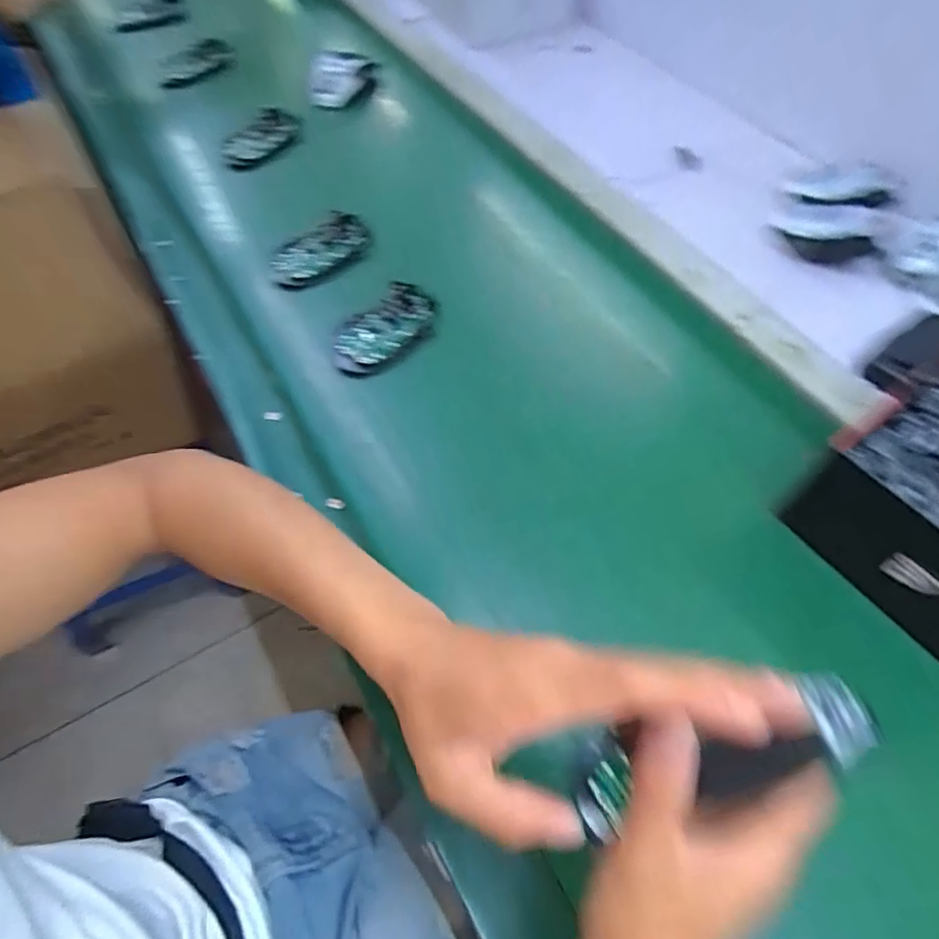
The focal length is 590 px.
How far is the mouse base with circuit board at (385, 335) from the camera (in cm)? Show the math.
Edges: (337, 369), (429, 294)
Physical span ~ 11.3 cm
Apparent span = sqrt((429 - 337)**2 + (369 - 294)**2) = 119 px
Depth = focal length * physical span / apparent span = 590 * 11.3 / 119 = 56.0 cm
